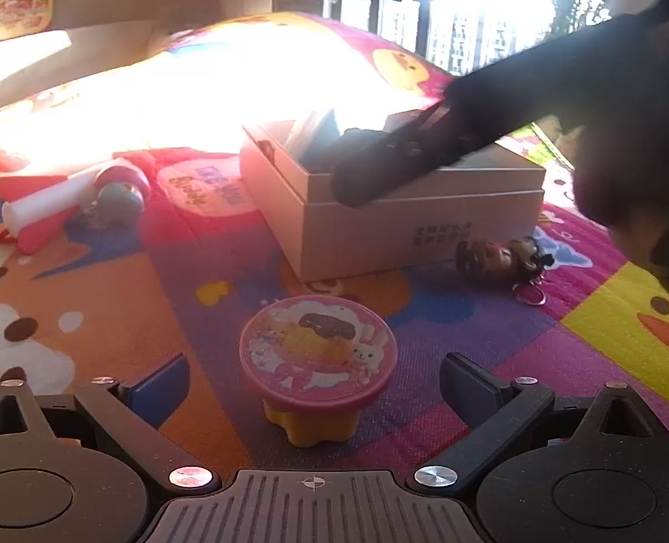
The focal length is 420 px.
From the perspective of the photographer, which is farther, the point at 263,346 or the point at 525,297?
the point at 525,297

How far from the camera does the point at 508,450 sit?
7.2 cm

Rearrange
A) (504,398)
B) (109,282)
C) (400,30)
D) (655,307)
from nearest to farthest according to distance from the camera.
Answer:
(504,398) → (109,282) → (655,307) → (400,30)

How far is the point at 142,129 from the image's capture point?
40.8 centimetres

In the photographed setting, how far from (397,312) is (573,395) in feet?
0.360

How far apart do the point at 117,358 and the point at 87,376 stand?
1.8 centimetres

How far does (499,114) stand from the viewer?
0.129m

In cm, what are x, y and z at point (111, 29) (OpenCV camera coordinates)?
(-74.1, -81.1, 107.6)

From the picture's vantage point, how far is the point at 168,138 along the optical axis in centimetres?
42.2

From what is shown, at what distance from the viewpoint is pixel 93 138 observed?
382 millimetres

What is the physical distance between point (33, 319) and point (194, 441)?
5.14 inches

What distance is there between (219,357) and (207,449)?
53mm

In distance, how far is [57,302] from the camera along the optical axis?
0.209 metres

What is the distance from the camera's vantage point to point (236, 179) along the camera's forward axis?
383 mm

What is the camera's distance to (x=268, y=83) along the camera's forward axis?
0.488m

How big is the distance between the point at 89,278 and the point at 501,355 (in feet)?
0.818

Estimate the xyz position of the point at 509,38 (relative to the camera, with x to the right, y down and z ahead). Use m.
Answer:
(1.131, -1.461, 2.176)

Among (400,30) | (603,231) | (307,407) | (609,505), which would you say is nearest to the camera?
(609,505)

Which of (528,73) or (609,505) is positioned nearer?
(609,505)

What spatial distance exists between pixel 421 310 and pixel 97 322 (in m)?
0.183

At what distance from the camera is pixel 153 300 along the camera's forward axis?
22.2 centimetres

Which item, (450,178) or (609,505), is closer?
(609,505)

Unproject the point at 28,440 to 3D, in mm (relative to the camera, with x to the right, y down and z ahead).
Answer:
(-58, 33, 59)
